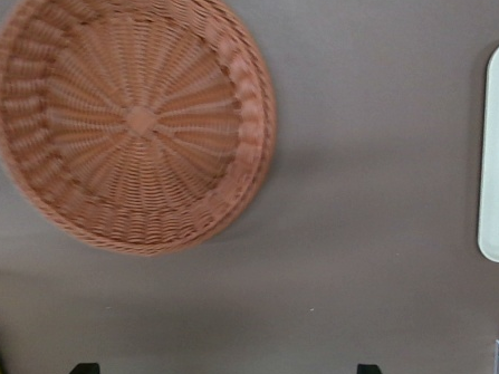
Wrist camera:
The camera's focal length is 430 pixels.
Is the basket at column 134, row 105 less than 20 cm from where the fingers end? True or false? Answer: False.
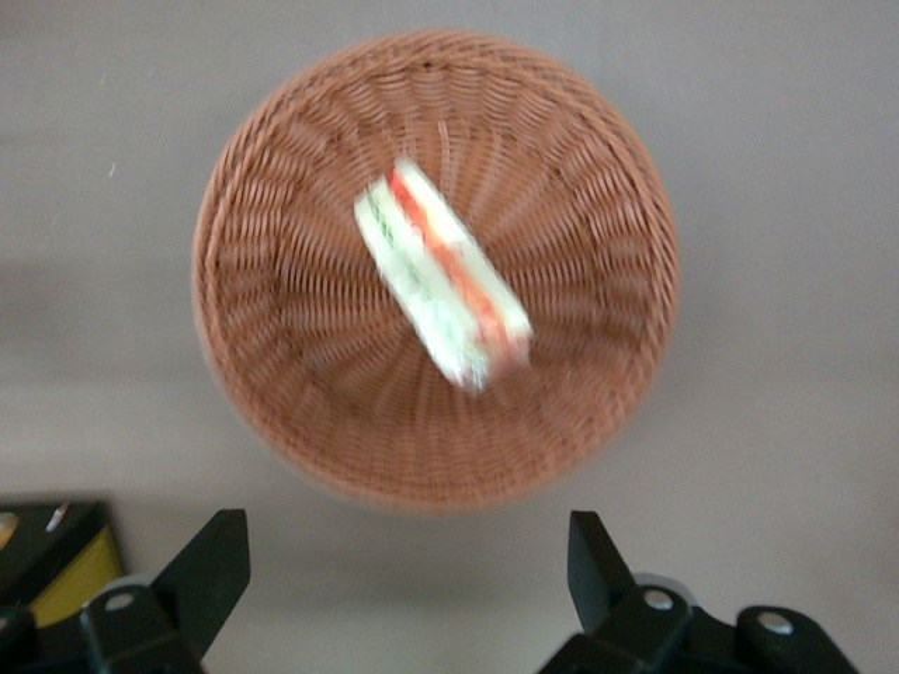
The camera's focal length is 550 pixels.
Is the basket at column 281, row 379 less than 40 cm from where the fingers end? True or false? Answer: True.
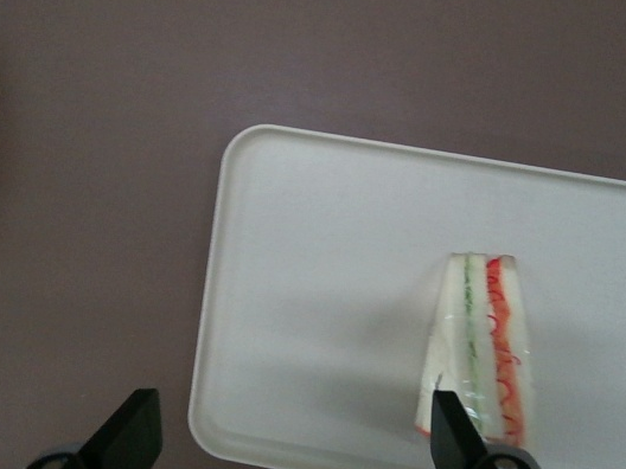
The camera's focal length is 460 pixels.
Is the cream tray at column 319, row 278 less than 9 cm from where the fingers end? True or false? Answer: False.
